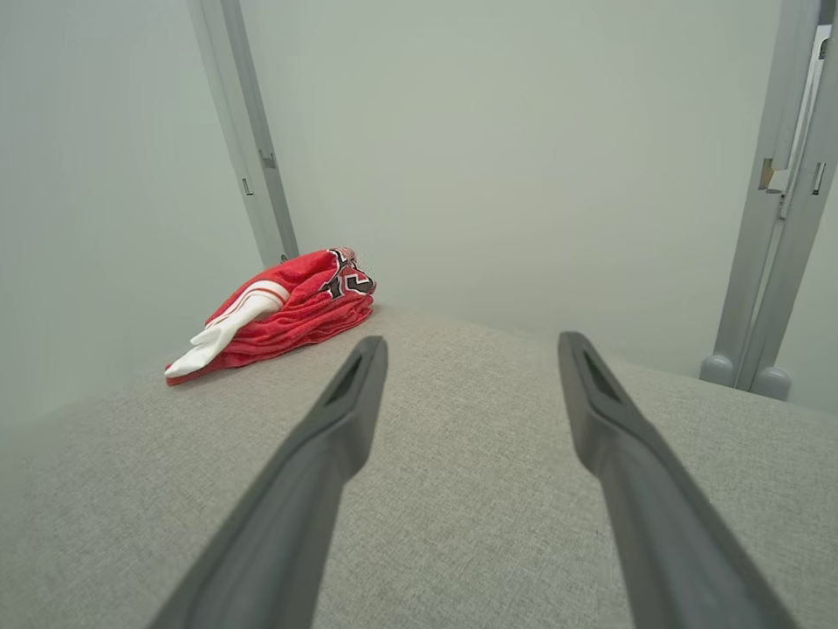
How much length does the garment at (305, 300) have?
about 18.7cm

